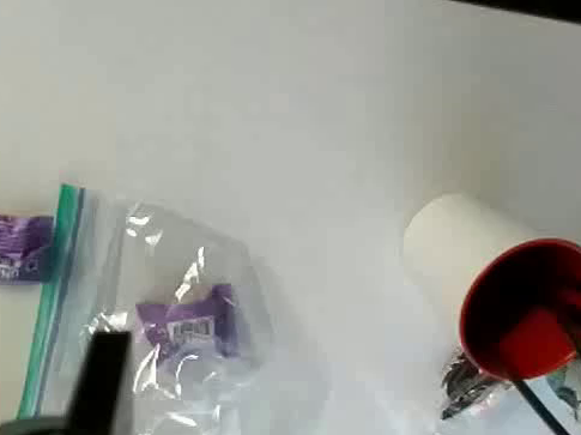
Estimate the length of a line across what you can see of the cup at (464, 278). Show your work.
True span ~ 10.4 cm
Edges: (403, 250), (560, 321)
Span in pixels = sqrt((560 - 403)**2 + (321 - 250)**2) = 172 px
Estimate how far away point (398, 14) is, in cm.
52.2
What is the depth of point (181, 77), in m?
0.516
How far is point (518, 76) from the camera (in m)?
0.551
